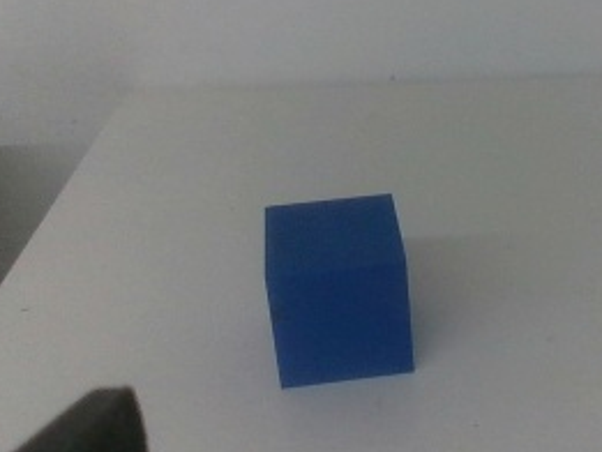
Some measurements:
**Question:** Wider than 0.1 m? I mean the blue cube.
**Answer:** No.

